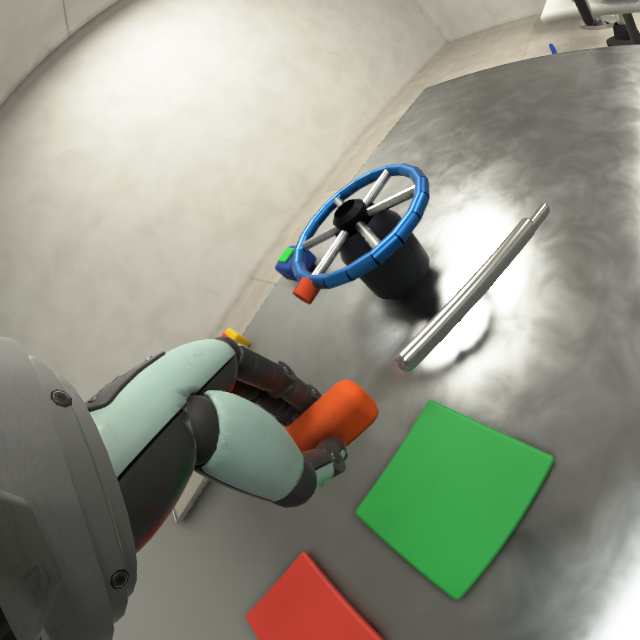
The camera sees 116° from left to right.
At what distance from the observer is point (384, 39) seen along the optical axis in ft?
11.411

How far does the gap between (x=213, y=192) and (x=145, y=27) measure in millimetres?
2183

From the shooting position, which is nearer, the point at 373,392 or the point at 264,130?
the point at 373,392

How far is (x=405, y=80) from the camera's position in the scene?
3.846 metres

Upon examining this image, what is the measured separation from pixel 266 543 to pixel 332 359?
9.75 inches

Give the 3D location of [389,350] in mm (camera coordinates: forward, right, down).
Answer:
(350, 78, 34)

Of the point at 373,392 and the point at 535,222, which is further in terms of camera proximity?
the point at 373,392

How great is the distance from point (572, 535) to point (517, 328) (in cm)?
18.5

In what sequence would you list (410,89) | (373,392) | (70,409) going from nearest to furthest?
(70,409)
(373,392)
(410,89)

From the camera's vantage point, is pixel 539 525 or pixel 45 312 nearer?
pixel 539 525

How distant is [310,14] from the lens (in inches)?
110.97

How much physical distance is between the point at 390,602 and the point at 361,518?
0.281 ft

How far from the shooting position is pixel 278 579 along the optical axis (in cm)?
26.2

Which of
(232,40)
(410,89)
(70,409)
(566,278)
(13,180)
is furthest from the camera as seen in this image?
(410,89)

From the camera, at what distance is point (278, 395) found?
149mm

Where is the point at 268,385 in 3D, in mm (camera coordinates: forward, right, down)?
(138, -23, 29)

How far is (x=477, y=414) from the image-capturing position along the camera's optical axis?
23.9cm

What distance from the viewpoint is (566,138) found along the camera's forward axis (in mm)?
301

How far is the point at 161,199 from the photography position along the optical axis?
2635mm

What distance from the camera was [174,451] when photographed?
0.189ft

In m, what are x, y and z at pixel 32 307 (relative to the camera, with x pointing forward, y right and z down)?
(2.121, -2.718, -0.118)

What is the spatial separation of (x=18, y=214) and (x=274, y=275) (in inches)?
104.18

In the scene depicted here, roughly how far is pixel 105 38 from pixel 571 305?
4.067 m
